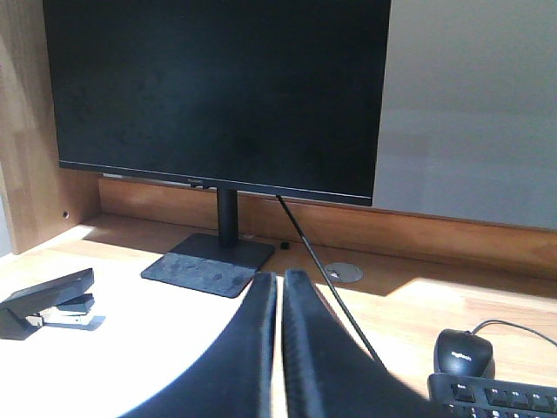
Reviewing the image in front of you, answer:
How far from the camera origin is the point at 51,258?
0.772 m

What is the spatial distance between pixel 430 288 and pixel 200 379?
2.178 ft

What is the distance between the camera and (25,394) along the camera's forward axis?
456 millimetres

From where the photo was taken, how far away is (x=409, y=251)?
759 millimetres

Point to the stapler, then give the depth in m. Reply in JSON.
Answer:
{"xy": [48, 300], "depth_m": 0.542}

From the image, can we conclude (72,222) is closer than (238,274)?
No

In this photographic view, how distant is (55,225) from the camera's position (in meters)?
0.849

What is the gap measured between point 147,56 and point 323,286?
1.448 feet

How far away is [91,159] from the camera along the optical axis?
0.725 m

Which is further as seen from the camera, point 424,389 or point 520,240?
point 520,240

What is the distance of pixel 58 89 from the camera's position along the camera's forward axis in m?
0.714

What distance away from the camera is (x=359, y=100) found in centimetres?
54.7

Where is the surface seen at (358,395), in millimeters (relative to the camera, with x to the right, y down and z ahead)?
(12, 30, 63)

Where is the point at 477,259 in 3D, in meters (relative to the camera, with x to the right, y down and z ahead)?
(0.335, 0.110, 0.725)

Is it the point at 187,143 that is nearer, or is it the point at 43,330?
the point at 43,330

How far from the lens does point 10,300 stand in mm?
548

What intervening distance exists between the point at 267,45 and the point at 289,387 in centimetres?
53.6

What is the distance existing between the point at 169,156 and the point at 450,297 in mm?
480

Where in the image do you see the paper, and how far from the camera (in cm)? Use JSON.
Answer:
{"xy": [149, 358], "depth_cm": 51.3}
